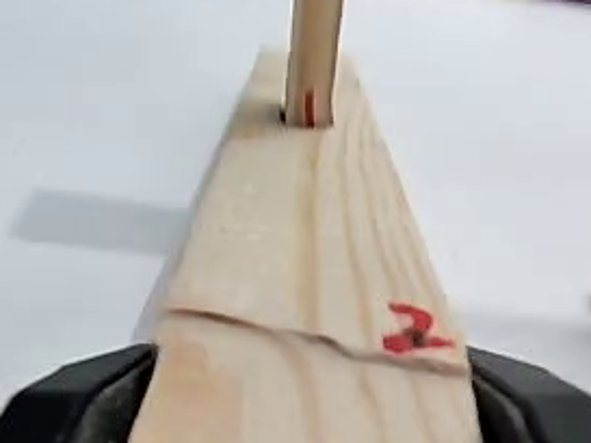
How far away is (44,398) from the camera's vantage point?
0.237 feet

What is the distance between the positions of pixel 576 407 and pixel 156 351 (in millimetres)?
55

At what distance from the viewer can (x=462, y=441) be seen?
0.07 meters

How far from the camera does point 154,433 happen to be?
7.3 centimetres

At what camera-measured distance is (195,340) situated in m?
0.09

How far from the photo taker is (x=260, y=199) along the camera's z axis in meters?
0.14

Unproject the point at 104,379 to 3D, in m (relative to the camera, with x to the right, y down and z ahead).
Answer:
(-0.023, 0.019, 0.077)

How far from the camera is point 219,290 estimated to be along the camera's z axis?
10.4 centimetres

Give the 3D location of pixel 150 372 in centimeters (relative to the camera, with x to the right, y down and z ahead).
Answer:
(-2.0, 2.0, 8.6)

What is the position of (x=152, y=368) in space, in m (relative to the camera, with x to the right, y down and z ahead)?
(-0.020, 0.020, 0.087)

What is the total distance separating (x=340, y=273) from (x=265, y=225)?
0.02 meters

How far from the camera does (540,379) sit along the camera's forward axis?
80 millimetres

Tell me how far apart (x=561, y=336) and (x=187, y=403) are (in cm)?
15.2

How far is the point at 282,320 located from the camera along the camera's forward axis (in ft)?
0.32

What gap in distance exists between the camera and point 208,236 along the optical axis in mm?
122
